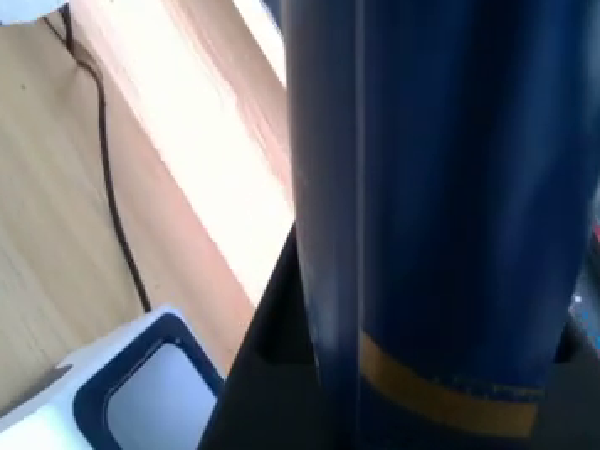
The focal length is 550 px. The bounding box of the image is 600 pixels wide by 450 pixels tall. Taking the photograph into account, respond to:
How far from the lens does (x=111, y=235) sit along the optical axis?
1.314 feet

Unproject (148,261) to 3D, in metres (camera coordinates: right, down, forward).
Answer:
(-0.112, 0.027, 0.425)

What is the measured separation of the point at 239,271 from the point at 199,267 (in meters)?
0.07

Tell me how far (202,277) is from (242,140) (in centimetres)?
14.2

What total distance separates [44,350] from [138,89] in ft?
1.15

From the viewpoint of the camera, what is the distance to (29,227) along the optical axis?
326 millimetres

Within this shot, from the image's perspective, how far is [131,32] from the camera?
1.837ft

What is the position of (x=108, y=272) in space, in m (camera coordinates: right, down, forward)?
(-0.122, 0.031, 0.369)

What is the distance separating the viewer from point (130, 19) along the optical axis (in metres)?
0.56

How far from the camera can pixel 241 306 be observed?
0.54 m

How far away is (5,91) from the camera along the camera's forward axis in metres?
0.39

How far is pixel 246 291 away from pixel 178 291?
0.13m

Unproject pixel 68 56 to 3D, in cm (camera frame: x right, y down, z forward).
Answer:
(-20.2, -14.9, 50.4)

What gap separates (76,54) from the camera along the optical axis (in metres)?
0.52

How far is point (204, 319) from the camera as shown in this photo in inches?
17.77

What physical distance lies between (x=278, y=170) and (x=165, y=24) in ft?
0.59

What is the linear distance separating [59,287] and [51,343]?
4.1 cm

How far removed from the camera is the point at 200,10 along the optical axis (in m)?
0.54
